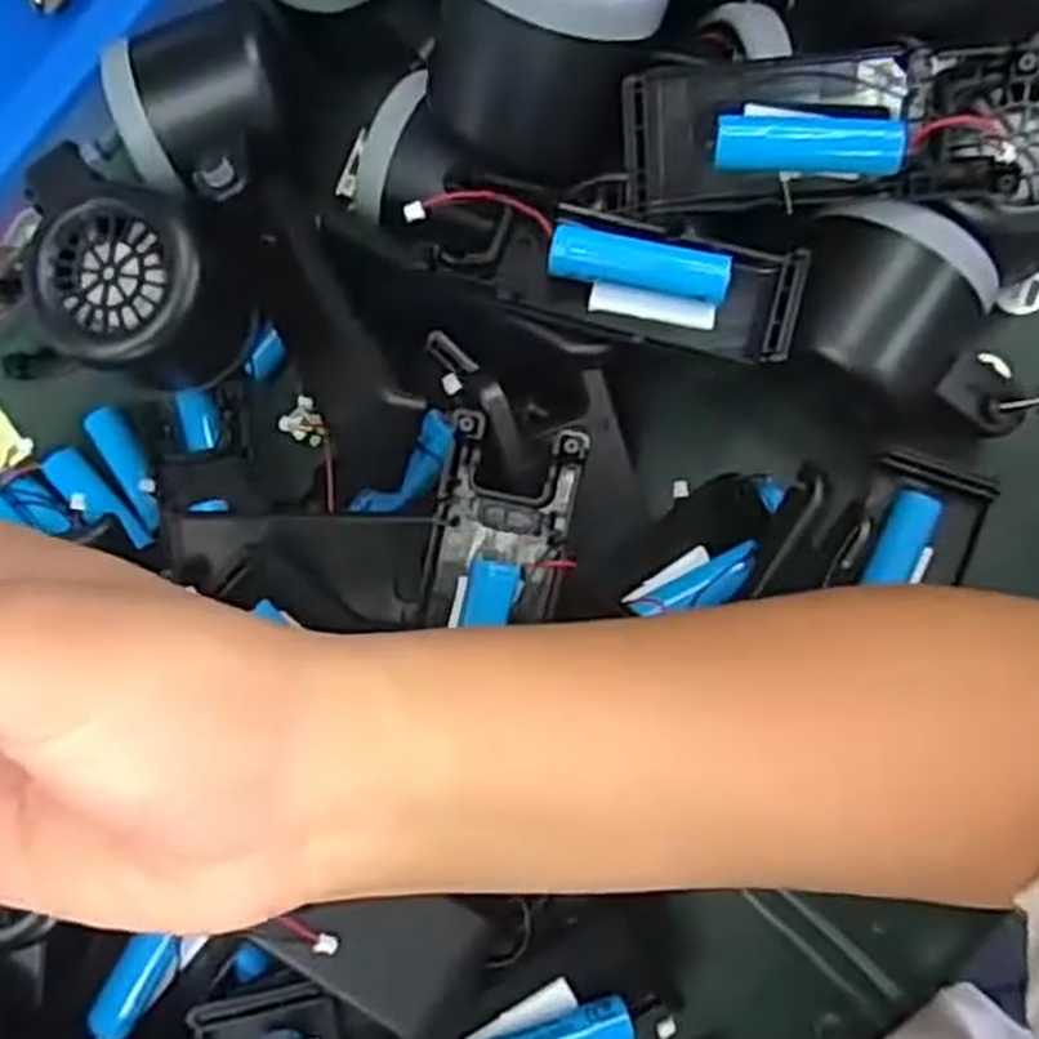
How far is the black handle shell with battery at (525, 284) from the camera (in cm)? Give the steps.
Edges: (323, 222), (797, 309)
Physical span ≈ 13.8 cm
Span in pixels = √((797 - 323)² + (309 - 222)²) = 482 px
Focal length ≈ 1000 px
Depth = focal length · physical span / span in pixels = 1000 · 13.8 / 482 = 28.6 cm
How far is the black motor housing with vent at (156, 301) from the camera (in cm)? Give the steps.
Edges: (27, 289), (249, 289)
Physical span ≈ 7.2 cm
Span in pixels = 249 - 27 = 222 px
Depth = focal length · physical span / span in pixels = 1000 · 7.2 / 222 = 32.4 cm
